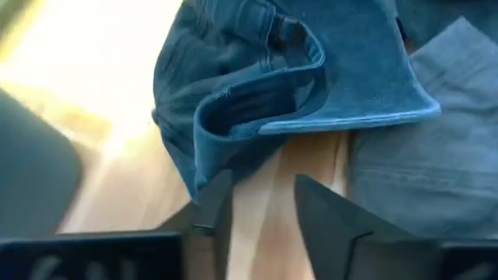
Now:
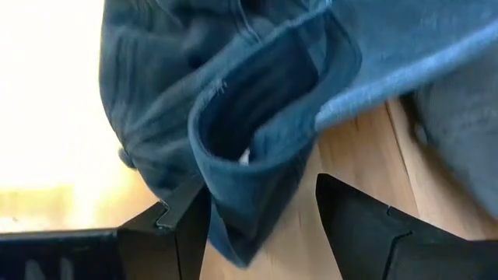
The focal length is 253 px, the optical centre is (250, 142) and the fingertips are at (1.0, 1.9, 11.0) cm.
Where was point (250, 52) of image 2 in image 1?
[252, 79]
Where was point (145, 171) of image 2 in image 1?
[164, 129]
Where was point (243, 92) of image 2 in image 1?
[238, 104]
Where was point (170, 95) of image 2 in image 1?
[197, 86]
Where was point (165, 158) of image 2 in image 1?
[178, 124]
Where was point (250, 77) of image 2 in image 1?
[246, 94]
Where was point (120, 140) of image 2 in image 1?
[156, 103]
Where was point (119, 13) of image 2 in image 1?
[186, 20]
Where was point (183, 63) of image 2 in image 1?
[214, 68]
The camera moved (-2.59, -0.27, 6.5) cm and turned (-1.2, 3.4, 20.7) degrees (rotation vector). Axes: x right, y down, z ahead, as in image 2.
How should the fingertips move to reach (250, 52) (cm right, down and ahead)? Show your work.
Match in image 1: (252, 79)
Lens distortion: small
With the camera's turn undone = (252, 79) rotated by (1.2, -3.4, -20.7) degrees = (214, 79)
Disparity in x = 214 − 250 = -36 px
Pixels from centre = 214 − 250 = -36 px
Depth = (focal length × move right − pixels from centre × move ahead) / disparity = (253 × (-2.59) − (-36) × 6.5) / (-36) = (-655.27 − (-234)) / (-36) = -421.27 / (-36) = 11.7 cm
Right of the camera = (x − centre x) × depth / focal length = (250 − 250) × 11.7 / 253 = 0.0 cm
Down from the camera = (y − centre y) × depth / focal length = (52 − 142) × 11.7 / 253 = -4.2 cm
From the fingertips = (right, down, depth) − fingertips = (0.0, -4.2, 11.7) − (1.0, 1.9, 11.0) = (-1.0, -6.1, 0.7) cm
Would the fingertips close on that exact spot? no
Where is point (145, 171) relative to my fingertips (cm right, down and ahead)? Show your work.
Match in image 1: (164, 129)
Lens distortion: small
With the camera's turn undone = (164, 129) rotated by (1.2, -3.4, -20.7) degrees = (147, 158)
Disparity in y = 158 − 171 = -13 px
Pixels from centre = 158 − 142 = 16 px
Depth = (focal length × move down − pixels from centre × move ahead) / disparity = (253 × (-0.27) − 16 × 6.5) / (-13) = (-68.31 − 104) / (-13) = -172.31 / (-13) = 13.3 cm
Right of the camera = (x − centre x) × depth / focal length = (145 − 250) × 13.3 / 253 = -5.5 cm
Down from the camera = (y − centre y) × depth / focal length = (171 − 142) × 13.3 / 253 = 1.5 cm
From the fingertips = (right, down, depth) − fingertips = (-5.5, 1.5, 13.3) − (1.0, 1.9, 11.0) = (-6.5, -0.4, 2.3) cm
Would the fingertips close on that exact spot? no
